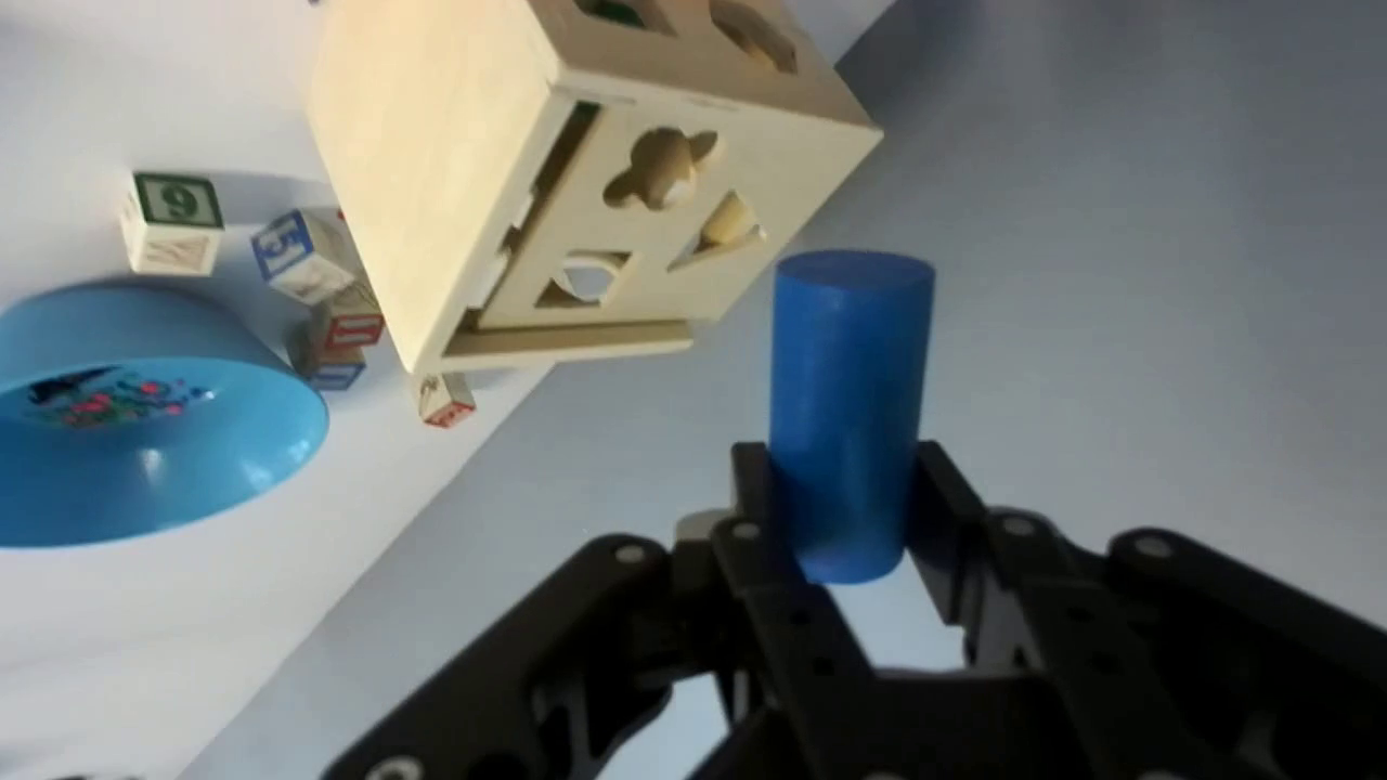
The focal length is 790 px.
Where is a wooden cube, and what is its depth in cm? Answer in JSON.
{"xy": [639, 230], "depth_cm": 29.9}
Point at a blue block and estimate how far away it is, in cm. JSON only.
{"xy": [851, 380], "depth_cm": 14.2}
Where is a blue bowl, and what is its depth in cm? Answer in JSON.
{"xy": [142, 320], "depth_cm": 35.4}
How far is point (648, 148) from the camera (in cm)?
28.2
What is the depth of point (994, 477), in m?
0.433
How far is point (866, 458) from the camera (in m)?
0.147
